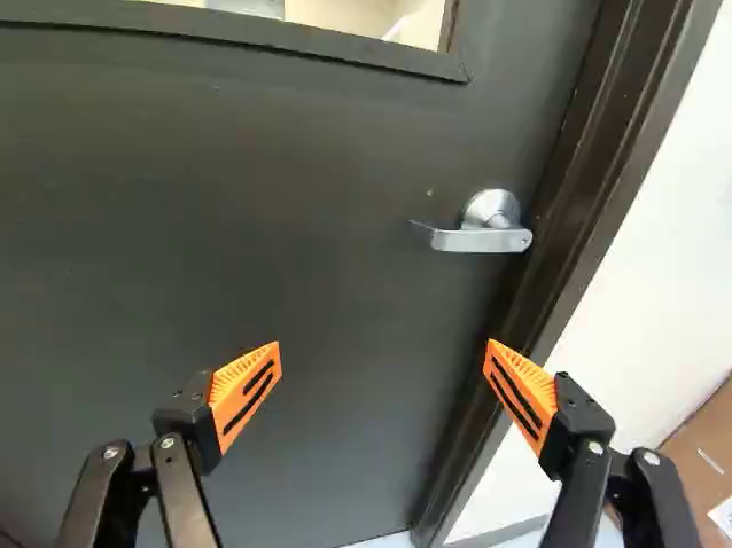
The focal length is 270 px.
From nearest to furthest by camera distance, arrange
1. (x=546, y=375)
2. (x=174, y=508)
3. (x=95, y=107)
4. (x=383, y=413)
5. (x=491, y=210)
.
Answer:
(x=174, y=508), (x=546, y=375), (x=95, y=107), (x=491, y=210), (x=383, y=413)

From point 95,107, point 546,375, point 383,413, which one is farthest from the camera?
point 383,413

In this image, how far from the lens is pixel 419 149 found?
31.4 centimetres

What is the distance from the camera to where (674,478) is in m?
0.083

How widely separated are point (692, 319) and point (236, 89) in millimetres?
776

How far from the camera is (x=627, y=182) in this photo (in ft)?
0.919

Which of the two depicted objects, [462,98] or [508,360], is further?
[462,98]

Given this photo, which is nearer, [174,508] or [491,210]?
[174,508]

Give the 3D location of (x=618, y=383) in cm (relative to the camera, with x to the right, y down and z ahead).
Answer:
(50.6, 21.9, 51.0)

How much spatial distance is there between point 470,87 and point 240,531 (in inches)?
37.48

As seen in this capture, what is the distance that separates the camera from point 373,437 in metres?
0.544

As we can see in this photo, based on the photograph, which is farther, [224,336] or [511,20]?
[224,336]

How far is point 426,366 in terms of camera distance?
47.8cm

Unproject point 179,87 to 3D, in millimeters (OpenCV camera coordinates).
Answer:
(-164, -165, 252)

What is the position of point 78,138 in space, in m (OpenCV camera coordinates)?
(-0.256, -0.121, 0.252)

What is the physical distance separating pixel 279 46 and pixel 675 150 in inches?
17.38

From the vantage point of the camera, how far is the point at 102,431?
40.6 centimetres

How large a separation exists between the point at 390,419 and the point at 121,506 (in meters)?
0.498

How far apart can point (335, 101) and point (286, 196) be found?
107mm

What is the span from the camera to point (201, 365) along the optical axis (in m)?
0.385

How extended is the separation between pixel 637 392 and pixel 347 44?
81.4cm

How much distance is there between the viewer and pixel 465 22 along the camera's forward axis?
26.6cm

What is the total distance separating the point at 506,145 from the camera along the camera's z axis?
330 millimetres
